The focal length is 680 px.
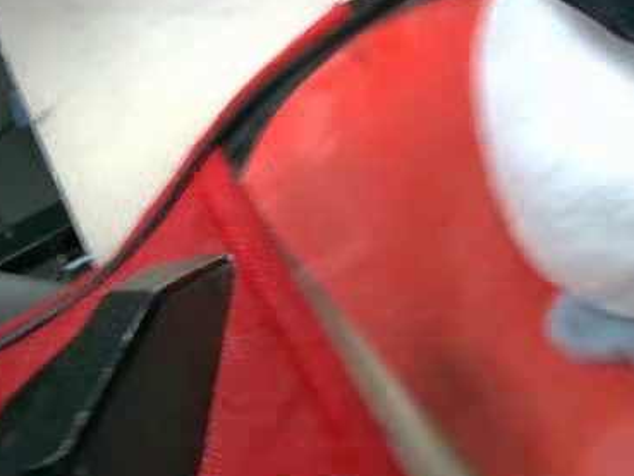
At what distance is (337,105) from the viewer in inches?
7.10

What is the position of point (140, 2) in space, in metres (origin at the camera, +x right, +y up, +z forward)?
(-0.058, 0.077, 0.223)

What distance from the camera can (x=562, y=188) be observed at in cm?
10.4

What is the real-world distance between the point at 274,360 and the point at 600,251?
7.6cm

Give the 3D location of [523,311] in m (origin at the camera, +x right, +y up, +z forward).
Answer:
(0.047, -0.017, 0.154)

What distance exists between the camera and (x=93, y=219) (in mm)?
196

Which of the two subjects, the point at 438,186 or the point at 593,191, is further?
the point at 438,186

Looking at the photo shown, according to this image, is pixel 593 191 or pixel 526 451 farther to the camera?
pixel 526 451

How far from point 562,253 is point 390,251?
54mm

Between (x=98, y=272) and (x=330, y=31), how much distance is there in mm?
89

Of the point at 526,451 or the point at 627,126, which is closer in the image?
the point at 627,126

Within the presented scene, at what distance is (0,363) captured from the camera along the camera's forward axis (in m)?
0.167

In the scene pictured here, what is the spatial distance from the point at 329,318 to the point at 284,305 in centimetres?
1.2

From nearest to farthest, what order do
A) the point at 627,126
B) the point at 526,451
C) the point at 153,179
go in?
the point at 627,126 < the point at 526,451 < the point at 153,179

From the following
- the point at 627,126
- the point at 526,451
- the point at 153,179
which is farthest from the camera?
the point at 153,179

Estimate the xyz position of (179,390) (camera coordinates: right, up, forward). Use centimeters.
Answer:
(-1.6, -1.8, 8.2)

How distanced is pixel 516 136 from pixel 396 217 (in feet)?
0.199

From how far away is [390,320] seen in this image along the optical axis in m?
0.159

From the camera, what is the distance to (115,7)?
8.83 inches

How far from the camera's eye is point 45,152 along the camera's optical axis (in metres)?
0.208

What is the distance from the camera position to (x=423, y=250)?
162mm

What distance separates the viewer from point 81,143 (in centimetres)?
20.7

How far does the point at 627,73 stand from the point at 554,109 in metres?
0.012
